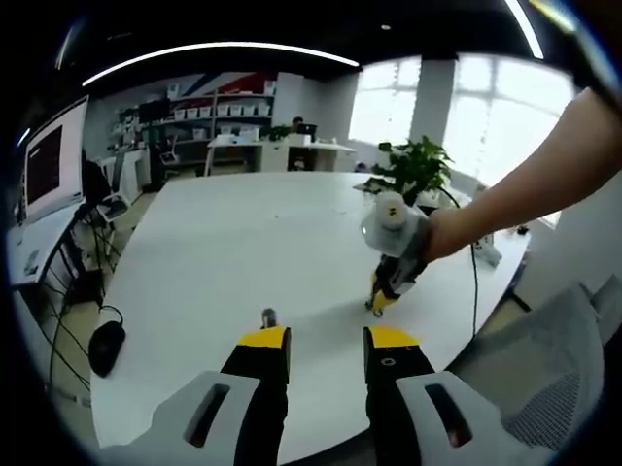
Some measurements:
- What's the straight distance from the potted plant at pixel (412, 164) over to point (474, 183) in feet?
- 5.9 ft
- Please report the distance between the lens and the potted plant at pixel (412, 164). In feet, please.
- 2.9 ft
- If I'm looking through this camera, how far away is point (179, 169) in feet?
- 12.0 ft
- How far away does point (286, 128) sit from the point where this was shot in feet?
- 10.0 ft
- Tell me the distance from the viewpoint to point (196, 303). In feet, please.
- 1.0 ft
